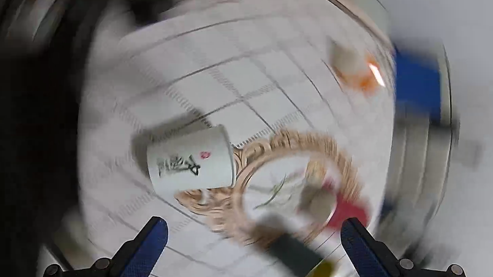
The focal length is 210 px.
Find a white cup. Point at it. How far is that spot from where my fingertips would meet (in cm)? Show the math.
Where the fingertips would meet: at (254, 216), depth ≈ 12.9 cm
White cup: at (197, 160), depth ≈ 20.1 cm
Forward = object depth - fingertip depth = 20.1 - 12.9 = 7.2 cm
Right of the fingertips ≈ -5.6 cm
Down from the fingertips ≈ -3.5 cm
Total distance = √(forward² + right² + down²) = √(7.2² + (-5.6)² + (-3.5)²) = 9.8 cm
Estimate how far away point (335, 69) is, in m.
0.35
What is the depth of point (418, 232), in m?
1.51
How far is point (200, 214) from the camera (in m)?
0.28
